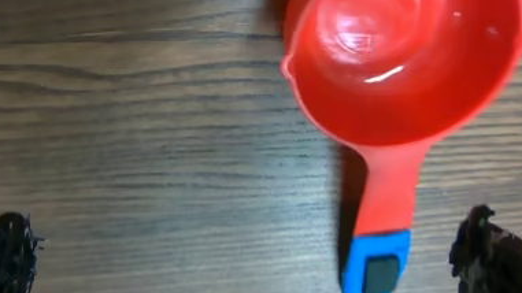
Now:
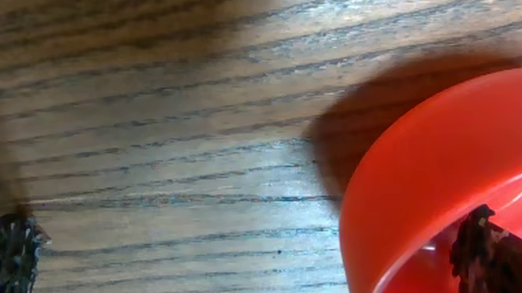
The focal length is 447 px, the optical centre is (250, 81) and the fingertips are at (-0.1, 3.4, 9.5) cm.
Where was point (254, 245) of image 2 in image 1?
[232, 73]
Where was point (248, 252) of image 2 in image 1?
[228, 79]
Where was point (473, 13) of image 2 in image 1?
out of view
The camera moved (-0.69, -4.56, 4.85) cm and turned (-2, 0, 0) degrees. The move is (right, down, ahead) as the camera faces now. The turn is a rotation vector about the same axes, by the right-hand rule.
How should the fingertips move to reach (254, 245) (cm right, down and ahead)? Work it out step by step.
In image 1: (232, 73)
Lens distortion: small
With the camera's turn undone = (232, 73) rotated by (2, 0, 0) degrees = (232, 57)
Disparity in y = 57 - 245 = -188 px
Pixels from centre = 57 - 81 = -24 px
Depth = (focal length * move down - pixels from centre * move ahead) / disparity = (447 * (-4.56) - (-24) * 4.85) / (-188) = (-2038.32 - (-116.4)) / (-188) = -1921.92 / (-188) = 10.2 cm
Right of the camera = (x - centre x) * depth / focal length = (254 - 250) * 10.2 / 447 = 0.1 cm
Down from the camera = (y - centre y) * depth / focal length = (245 - 81) * 10.2 / 447 = 3.7 cm
Offset = (right, down, depth) - fingertips = (0.1, 3.7, 10.2) - (-0.1, 3.4, 9.5) = (0.2, 0.3, 0.7) cm
Between the fingers? yes
